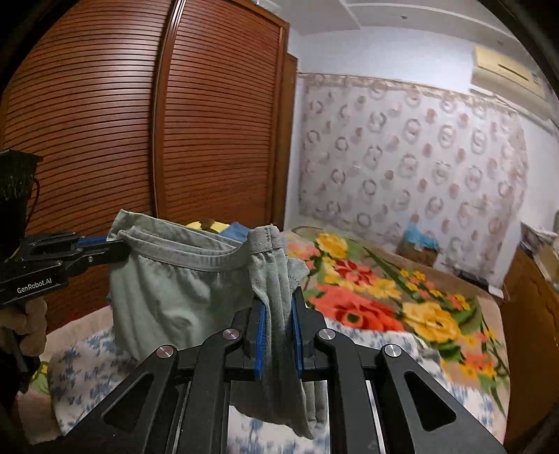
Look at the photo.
Prompt: Distance of the wooden slatted wardrobe seen at (140, 122) from the lens? (Unit: inches)
Response: 23.9

Prompt: Please report the distance between the lens and pixel (311, 260). (Unit: inches)
Response: 43.3

Prompt: quick q: the floral blanket seen at (384, 300) under 53 in from the cam?
Response: Yep.

Prompt: Is pixel (385, 299) or pixel (317, 100) the nearer one?
Response: pixel (385, 299)

Prompt: In this image, which is closer: pixel (201, 354) or pixel (437, 279)?
Response: pixel (201, 354)

Prompt: So how far away from us is pixel (339, 418) in this picture? (Unit: inches)
Response: 1.8

